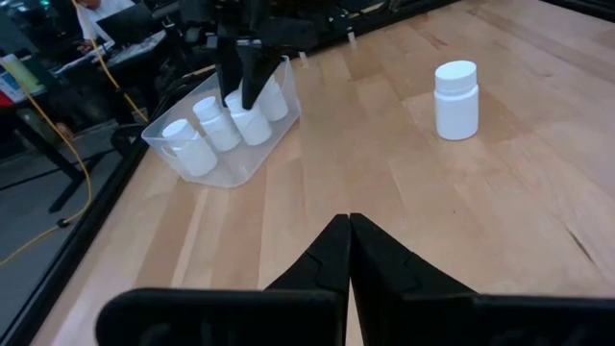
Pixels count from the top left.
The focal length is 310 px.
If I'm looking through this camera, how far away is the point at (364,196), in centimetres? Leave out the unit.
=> 30.5
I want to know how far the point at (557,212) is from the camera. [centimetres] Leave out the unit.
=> 23.0
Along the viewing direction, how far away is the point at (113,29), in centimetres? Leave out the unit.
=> 202.4
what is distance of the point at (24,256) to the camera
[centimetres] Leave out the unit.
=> 213.3
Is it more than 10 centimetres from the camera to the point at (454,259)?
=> yes
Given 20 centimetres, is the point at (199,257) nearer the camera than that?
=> no
